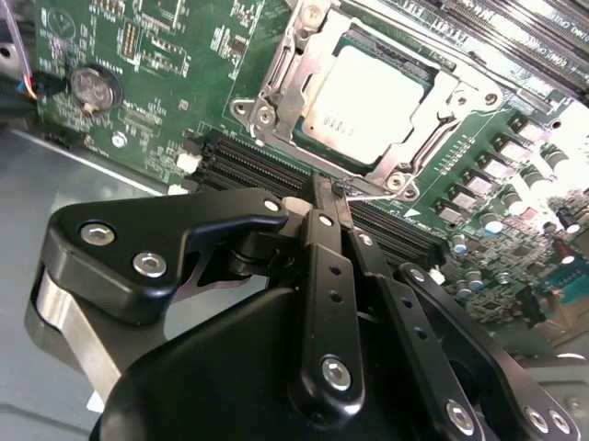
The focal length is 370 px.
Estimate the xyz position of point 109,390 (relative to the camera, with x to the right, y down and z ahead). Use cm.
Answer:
(-3.2, 3.0, 6.2)

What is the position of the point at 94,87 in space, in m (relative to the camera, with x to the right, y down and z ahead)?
(-0.093, -0.061, 0.168)

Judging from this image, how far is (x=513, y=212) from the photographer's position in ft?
0.578

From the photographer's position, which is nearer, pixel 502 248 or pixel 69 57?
pixel 69 57

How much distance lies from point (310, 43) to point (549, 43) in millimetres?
90

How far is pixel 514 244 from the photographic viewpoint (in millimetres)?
198

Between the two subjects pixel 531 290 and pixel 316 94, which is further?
pixel 531 290

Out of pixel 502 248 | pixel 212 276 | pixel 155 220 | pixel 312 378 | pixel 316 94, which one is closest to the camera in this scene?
pixel 312 378

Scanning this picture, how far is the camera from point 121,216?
0.263 feet

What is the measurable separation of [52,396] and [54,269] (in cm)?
7.8

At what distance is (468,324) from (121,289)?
9.2 centimetres

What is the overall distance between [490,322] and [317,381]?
0.741 ft

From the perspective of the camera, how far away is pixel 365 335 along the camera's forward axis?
0.282 feet

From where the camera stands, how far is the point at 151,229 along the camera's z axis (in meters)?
0.081

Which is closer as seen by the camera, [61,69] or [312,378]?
[312,378]

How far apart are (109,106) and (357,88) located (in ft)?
0.383

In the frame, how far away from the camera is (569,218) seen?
176mm

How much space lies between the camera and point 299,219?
12.2cm

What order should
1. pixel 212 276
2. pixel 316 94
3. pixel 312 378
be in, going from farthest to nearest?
pixel 316 94, pixel 212 276, pixel 312 378

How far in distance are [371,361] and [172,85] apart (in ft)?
0.486

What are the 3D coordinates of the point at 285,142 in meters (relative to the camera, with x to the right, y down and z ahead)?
(-0.004, -0.036, 0.174)

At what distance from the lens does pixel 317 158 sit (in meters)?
0.176

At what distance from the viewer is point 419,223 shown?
0.648 feet
